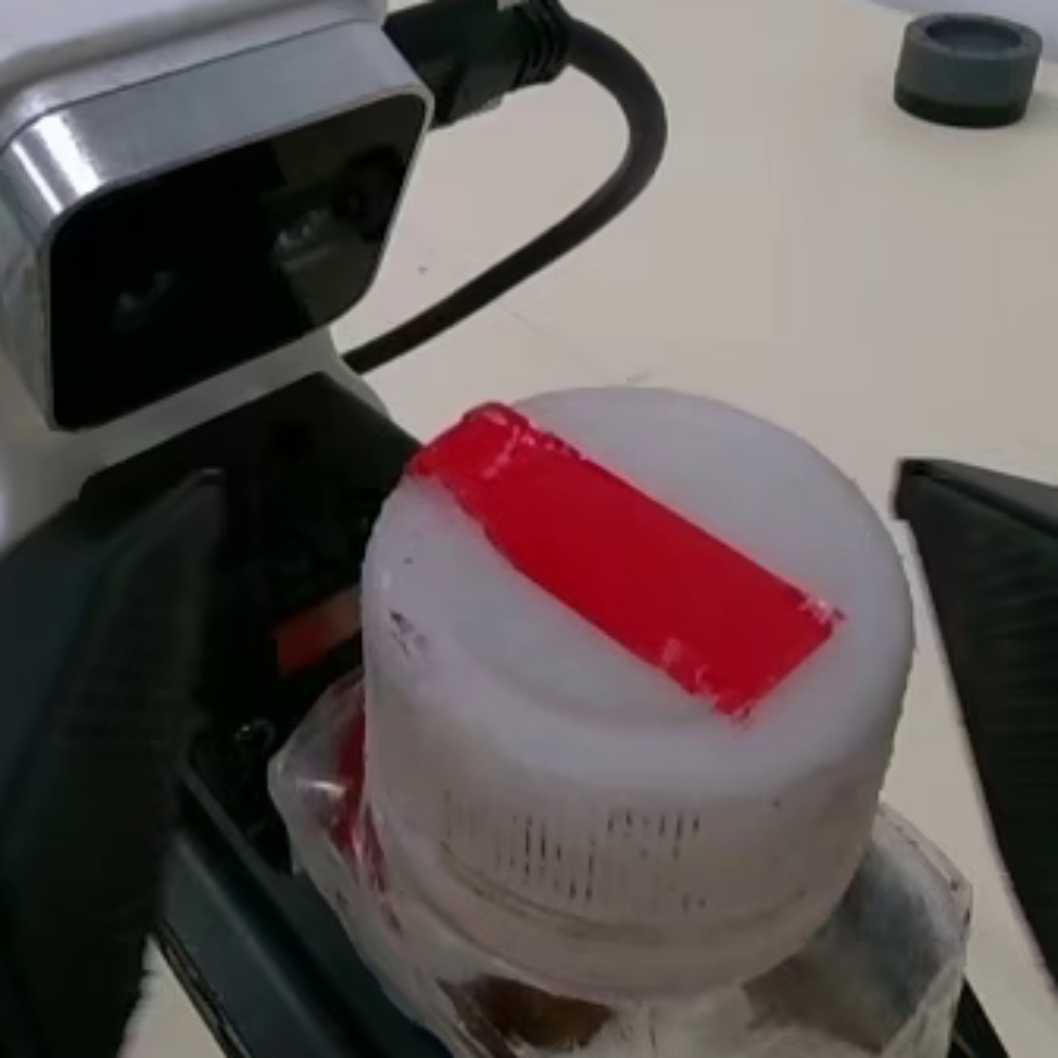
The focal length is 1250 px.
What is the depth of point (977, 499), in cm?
8.8
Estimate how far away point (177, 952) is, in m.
0.126
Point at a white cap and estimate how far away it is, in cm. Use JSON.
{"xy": [631, 842], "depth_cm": 8.5}
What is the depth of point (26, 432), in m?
0.142
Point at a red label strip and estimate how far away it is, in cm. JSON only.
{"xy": [659, 584], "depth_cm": 9.4}
